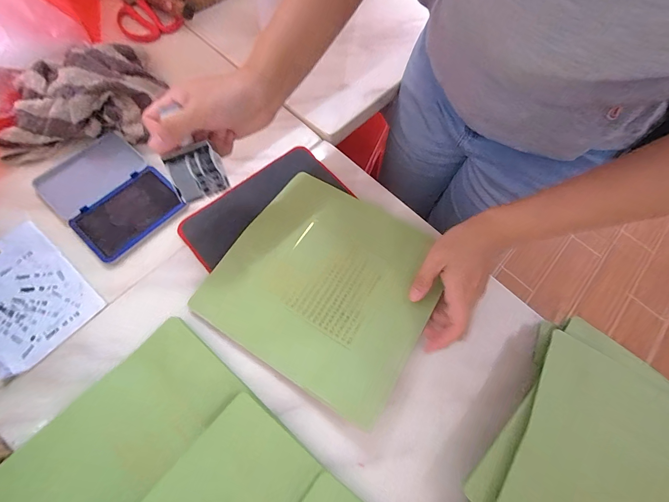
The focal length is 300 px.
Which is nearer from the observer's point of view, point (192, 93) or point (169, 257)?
point (192, 93)

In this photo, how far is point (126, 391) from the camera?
11.95 inches

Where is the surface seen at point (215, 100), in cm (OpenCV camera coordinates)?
(-10.4, -13.2, 26.7)

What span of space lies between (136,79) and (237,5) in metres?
0.247

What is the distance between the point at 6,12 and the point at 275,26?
1.464ft

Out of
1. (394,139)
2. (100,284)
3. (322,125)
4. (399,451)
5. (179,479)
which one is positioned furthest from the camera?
(394,139)

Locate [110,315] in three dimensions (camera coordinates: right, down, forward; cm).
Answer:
(-25.0, 7.2, 34.0)

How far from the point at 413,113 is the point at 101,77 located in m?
0.444

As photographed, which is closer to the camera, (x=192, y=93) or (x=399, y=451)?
(x=192, y=93)

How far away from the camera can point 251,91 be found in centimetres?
27.7

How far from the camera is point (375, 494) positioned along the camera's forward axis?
0.293m

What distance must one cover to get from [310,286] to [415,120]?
1.127 ft

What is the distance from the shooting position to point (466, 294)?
308mm

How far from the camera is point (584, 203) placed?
28.9 cm

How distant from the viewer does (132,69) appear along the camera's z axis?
42.5 cm

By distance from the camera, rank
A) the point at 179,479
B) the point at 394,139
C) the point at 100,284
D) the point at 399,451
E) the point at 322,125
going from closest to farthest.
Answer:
1. the point at 179,479
2. the point at 399,451
3. the point at 100,284
4. the point at 322,125
5. the point at 394,139

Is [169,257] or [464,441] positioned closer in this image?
[464,441]

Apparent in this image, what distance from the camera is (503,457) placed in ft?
0.911

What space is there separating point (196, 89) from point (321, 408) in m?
0.331

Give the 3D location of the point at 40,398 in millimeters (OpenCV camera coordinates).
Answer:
(-292, 147, 302)

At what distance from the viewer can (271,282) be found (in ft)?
1.160

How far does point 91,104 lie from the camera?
0.384 meters

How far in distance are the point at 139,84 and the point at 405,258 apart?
0.423m
